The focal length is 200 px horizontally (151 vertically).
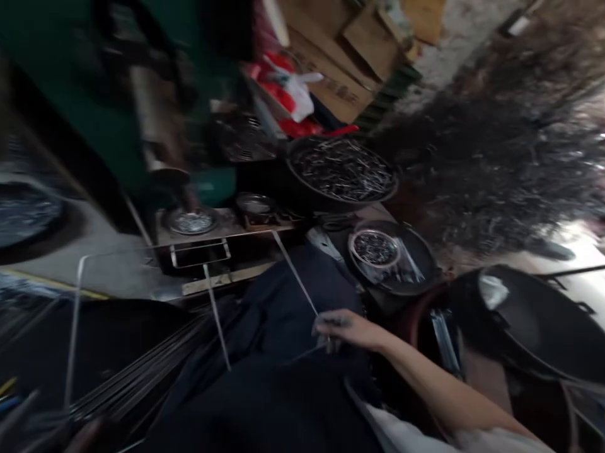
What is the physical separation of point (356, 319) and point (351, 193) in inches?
20.06

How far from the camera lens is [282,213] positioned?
91.8 cm

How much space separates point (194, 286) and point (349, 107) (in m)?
1.23

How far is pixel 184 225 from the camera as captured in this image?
2.638 ft

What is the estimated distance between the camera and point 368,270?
690 mm

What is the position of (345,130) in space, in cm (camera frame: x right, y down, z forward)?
(18.1, -53.3, 81.8)

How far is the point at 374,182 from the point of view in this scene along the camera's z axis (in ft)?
2.29

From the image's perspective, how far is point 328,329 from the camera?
34.4cm

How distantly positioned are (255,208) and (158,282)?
0.57 metres

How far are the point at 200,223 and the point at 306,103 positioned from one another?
679 mm

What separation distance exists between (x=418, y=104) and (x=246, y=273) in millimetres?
2003

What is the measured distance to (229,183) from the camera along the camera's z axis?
0.82 m

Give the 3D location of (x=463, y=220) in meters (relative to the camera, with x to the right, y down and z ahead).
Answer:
(0.977, -0.045, 1.132)

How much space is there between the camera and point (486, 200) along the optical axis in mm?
1072

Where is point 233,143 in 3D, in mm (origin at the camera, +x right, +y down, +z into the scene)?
(-185, -295, 542)

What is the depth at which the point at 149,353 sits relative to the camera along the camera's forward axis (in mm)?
365

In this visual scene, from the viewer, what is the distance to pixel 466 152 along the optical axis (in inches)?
49.03
